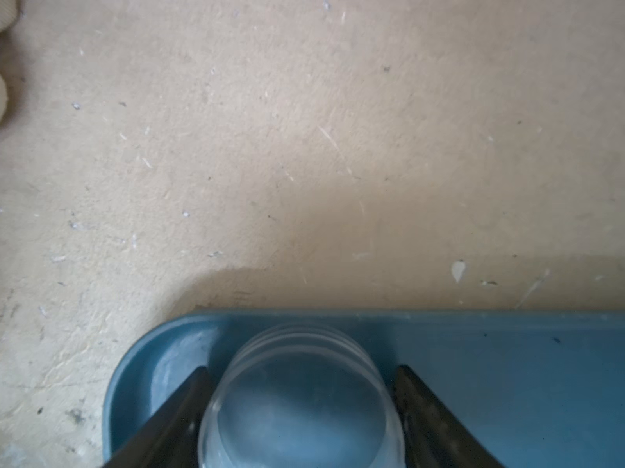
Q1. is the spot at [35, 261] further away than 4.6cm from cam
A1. yes

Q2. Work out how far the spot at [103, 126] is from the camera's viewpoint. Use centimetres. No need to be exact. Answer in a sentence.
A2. The spot at [103, 126] sits 9cm from the camera.

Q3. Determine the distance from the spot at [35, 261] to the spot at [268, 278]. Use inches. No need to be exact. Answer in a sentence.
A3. The actual distance between the spot at [35, 261] and the spot at [268, 278] is close to 3in.

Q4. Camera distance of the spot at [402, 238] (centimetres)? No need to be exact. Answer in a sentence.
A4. In this image, the depth of the spot at [402, 238] is roughly 10cm.

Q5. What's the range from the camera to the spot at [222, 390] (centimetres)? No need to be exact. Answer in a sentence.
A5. The spot at [222, 390] has a depth from the camera of 7cm.

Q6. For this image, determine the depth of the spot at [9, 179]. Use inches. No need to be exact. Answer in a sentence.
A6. The spot at [9, 179] sits 4in from the camera.

